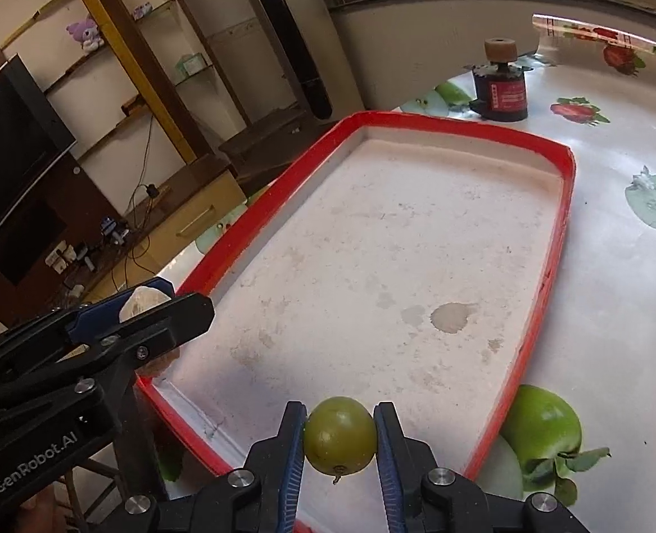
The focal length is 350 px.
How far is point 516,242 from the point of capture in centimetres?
20.0

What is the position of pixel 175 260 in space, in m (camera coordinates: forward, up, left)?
(0.297, 0.009, 0.139)

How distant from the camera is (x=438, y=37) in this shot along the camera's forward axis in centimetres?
133.7

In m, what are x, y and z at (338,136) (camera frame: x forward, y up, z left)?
(0.311, 0.123, -0.009)

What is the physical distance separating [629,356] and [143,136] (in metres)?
2.120

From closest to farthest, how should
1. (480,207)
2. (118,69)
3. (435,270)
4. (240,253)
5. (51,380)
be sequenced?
(51,380) < (435,270) < (480,207) < (240,253) < (118,69)

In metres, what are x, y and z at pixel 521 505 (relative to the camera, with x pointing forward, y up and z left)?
(0.058, -0.055, -0.047)

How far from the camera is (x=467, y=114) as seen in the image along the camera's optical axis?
1.136 ft

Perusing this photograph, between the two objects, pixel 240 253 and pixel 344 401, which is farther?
pixel 240 253

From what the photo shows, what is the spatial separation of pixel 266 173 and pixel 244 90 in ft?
3.618

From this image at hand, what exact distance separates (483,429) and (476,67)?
0.361 meters

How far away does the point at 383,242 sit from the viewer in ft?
0.778

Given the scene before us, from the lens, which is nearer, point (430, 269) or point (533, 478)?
point (533, 478)

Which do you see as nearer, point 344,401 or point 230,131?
point 344,401

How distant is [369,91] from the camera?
198.4cm

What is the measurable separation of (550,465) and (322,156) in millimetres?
285

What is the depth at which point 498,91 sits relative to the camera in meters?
0.295

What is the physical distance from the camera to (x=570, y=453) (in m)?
0.110

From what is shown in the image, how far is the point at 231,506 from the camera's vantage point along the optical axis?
0.061 metres

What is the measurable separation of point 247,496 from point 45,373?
79 millimetres

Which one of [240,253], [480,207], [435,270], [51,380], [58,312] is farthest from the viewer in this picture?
[240,253]

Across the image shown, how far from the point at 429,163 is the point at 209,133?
1.917m

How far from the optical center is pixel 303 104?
1.857m
